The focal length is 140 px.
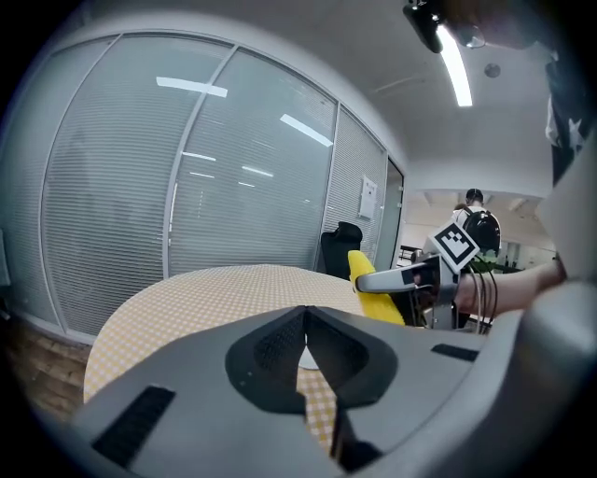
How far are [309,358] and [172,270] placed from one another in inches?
32.81

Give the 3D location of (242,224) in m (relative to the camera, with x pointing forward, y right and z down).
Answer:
(0.826, -0.359, -0.086)

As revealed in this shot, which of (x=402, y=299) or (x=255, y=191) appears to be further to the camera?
(x=255, y=191)

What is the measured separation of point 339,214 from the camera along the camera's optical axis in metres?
1.29

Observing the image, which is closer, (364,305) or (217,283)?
(364,305)

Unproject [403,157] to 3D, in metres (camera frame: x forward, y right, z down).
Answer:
(2.059, 1.905, -1.508)

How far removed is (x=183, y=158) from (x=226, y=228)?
0.47 meters

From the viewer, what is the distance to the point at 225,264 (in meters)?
0.80

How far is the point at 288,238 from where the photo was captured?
103.1 centimetres

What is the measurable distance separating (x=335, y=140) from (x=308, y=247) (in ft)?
3.33

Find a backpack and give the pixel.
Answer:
[478,225]

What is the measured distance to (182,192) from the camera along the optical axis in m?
0.60

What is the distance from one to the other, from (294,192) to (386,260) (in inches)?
86.33

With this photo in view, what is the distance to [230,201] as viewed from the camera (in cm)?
76.5

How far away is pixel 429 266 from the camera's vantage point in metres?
0.15

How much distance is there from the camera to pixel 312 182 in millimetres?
1067

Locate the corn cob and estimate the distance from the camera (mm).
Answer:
(380, 307), 167 mm

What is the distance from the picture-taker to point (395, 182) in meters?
2.21

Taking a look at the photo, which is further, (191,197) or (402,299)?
(191,197)
